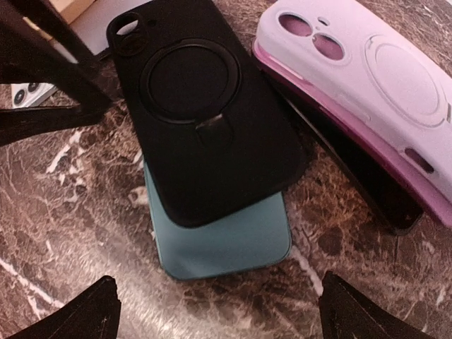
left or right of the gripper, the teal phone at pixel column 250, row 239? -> right
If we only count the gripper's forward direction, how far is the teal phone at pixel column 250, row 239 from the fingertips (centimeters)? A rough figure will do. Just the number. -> 3
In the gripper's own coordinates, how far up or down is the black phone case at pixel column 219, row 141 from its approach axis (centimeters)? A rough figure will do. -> up 5
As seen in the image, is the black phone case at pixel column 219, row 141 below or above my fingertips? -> above
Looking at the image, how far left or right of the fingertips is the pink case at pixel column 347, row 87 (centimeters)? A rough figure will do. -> right 5
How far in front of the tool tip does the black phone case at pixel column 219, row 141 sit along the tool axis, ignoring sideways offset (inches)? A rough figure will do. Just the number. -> 2
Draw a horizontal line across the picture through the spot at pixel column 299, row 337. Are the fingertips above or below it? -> above
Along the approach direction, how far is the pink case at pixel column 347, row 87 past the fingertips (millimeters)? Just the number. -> 31
